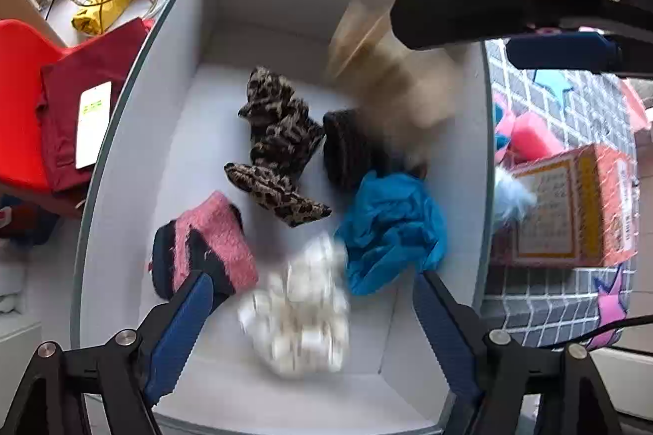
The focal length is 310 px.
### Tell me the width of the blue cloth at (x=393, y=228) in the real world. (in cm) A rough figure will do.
Looks like 6 cm.

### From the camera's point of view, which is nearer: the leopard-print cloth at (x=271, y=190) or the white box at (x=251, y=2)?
Closer: the leopard-print cloth

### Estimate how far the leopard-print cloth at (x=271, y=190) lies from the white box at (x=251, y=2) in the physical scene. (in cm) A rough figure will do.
Roughly 16 cm in a straight line.

